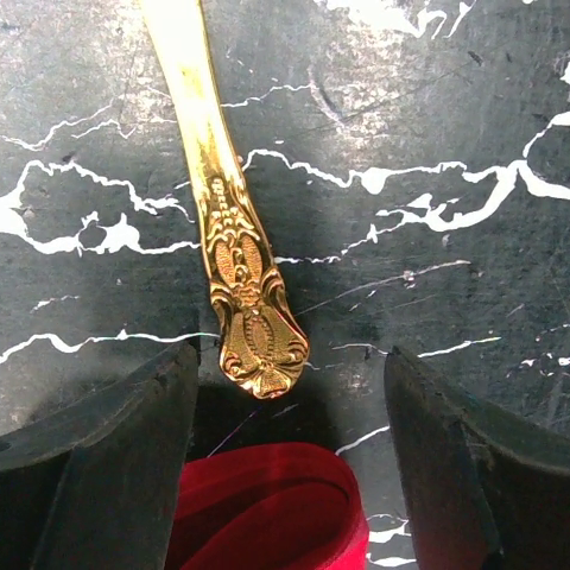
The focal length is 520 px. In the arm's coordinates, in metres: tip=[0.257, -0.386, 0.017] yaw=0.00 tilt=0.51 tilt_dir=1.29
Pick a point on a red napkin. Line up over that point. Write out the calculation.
Red napkin: at (268, 510)
Going straight down, the gripper lands at: (287, 350)
Error right in the image ≈ -0.008 m
Error up in the image ≈ -0.055 m
Image right, in the arm's axes = (cos(yaw), sin(yaw)) = (cos(0.00), sin(0.00)) = (1.000, 0.000)
Image up, in the arm's axes = (-sin(yaw), cos(yaw)) = (0.000, 1.000)
Move = error right × image right + error up × image up = -0.008 × (1.000, 0.000) + (-0.055) × (0.000, 1.000) = (-0.008, -0.055) m
New position = tip + move = (0.257, -0.386) + (-0.008, -0.055) = (0.249, -0.441) m
Distance to move = √((-0.008)² + (-0.055)²) = 0.056 m
Lined up already (within 0.02 m)? 0.056 ≥ 0.02, so no
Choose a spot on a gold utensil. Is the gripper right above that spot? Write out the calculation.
Gold utensil: at (265, 343)
Going straight down, the gripper lands at: (287, 350)
Error right in the image ≈ -0.007 m
Error up in the image ≈ 0.003 m
Image right, in the arm's axes = (cos(yaw), sin(yaw)) = (cos(0.00), sin(0.00)) = (1.000, 0.000)
Image up, in the arm's axes = (-sin(yaw), cos(yaw)) = (0.000, 1.000)
Move = error right × image right + error up × image up = -0.007 × (1.000, 0.000) + 0.003 × (0.000, 1.000) = (-0.007, 0.003) m
New position = tip + move = (0.257, -0.386) + (-0.007, 0.003) = (0.250, -0.383) m
Distance to move = √((-0.007)² + 0.003²) = 0.008 m
Lined up (within 0.02 m)? 0.008 < 0.02, so yes
